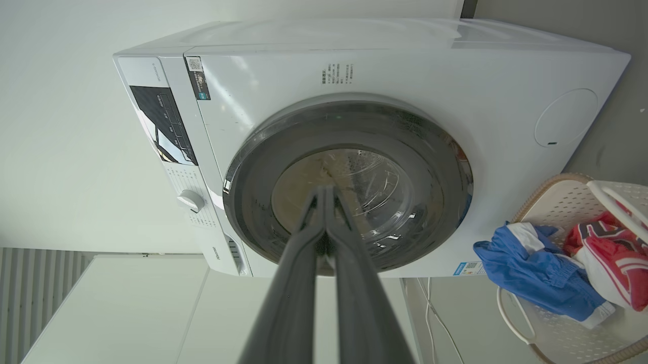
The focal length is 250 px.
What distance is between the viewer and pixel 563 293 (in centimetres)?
43.5

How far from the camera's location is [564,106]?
41.2 cm

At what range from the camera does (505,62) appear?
369 mm

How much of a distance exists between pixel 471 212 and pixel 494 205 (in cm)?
5.2

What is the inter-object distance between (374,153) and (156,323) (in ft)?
5.106

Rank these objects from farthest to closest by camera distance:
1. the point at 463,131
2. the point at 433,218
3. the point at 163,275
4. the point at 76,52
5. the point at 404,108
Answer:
the point at 163,275 > the point at 76,52 > the point at 433,218 > the point at 463,131 > the point at 404,108

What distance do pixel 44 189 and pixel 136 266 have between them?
0.694m

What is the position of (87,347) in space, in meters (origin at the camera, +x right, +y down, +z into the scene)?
(-1.207, 0.868, 1.217)

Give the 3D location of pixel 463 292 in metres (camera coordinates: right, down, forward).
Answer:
(0.551, 0.435, 0.949)

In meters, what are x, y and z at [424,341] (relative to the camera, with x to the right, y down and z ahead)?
(0.557, 0.866, 1.311)

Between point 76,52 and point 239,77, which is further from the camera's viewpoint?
point 76,52

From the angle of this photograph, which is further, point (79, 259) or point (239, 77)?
point (79, 259)

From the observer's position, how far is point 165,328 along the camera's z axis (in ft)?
4.256

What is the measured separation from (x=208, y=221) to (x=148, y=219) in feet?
3.772

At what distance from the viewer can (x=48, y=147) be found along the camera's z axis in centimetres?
116.7

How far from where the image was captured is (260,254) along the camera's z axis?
1.999 feet

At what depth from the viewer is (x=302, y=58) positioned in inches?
14.27

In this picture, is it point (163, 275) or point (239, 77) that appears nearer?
point (239, 77)

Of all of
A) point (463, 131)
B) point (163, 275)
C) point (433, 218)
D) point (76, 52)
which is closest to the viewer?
point (463, 131)

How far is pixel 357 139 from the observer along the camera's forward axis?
410 millimetres

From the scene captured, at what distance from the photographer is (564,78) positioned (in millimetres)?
383

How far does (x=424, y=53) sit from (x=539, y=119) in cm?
25.6

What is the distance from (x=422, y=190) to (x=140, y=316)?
1.663m
